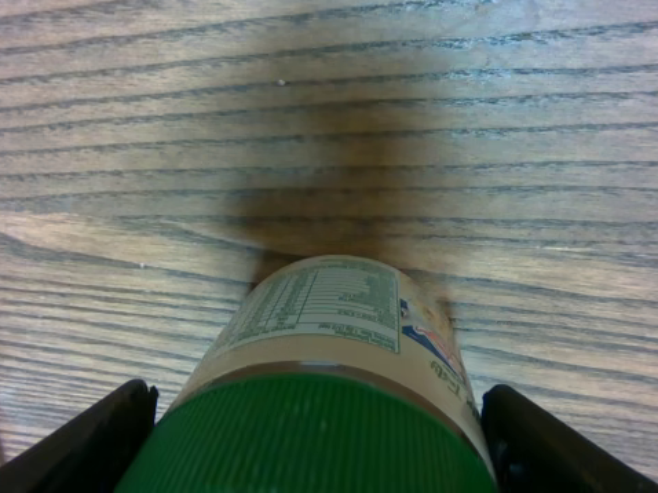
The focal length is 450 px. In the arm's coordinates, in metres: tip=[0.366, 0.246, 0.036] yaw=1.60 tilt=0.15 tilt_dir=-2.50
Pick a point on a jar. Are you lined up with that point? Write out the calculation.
Jar: at (324, 409)
Where the gripper would land: (343, 317)
Error right in the image ≈ 0.002 m
Error up in the image ≈ 0.019 m (measured in the arm's xy plane; from this camera angle, the point appears below the landing spot)
Image right, in the arm's axes = (cos(yaw), sin(yaw)) = (cos(1.60), sin(1.60)) = (-0.029, 1.000)
Image up, in the arm's axes = (-sin(yaw), cos(yaw)) = (-1.000, -0.029)
Move = error right × image right + error up × image up = 0.002 × (-0.029, 1.000) + 0.019 × (-1.000, -0.029) = (-0.019, 0.001) m
Goal = tip + move = (0.366, 0.246) + (-0.019, 0.001) = (0.347, 0.247) m
Distance to move = √((-0.019)² + 0.001²) = 0.019 m
Lined up (within 0.02 m)? 0.019 < 0.02, so yes
